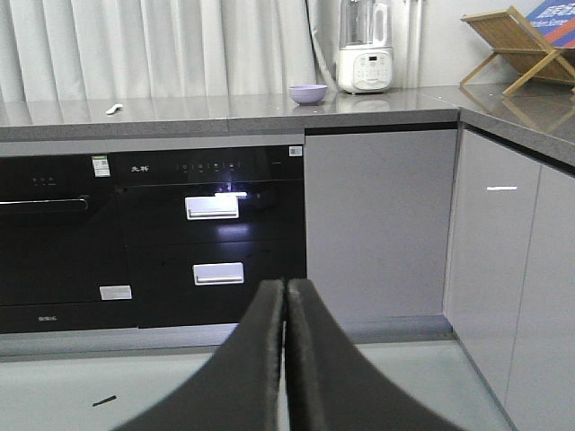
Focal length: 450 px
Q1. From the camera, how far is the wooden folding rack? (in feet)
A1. 5.2

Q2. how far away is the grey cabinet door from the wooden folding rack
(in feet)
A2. 2.7

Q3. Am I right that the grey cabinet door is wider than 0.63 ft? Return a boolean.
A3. true

